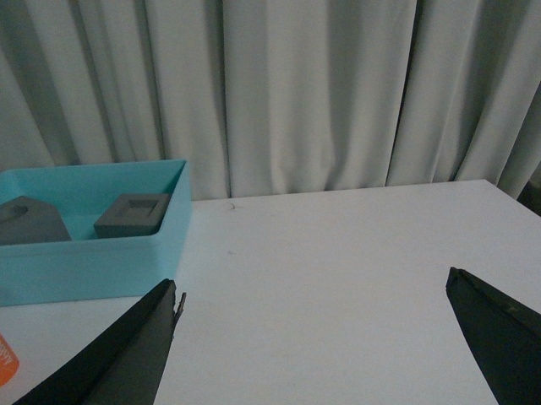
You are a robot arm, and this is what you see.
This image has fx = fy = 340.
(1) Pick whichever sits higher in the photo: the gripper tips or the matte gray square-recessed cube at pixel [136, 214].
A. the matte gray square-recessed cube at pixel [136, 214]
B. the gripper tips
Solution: A
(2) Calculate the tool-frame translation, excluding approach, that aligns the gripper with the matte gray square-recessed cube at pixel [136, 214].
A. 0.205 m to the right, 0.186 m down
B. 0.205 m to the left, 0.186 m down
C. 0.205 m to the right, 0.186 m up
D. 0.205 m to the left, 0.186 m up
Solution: B
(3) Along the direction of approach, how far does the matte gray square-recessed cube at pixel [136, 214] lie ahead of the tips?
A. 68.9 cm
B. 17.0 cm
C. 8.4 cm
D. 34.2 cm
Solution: D
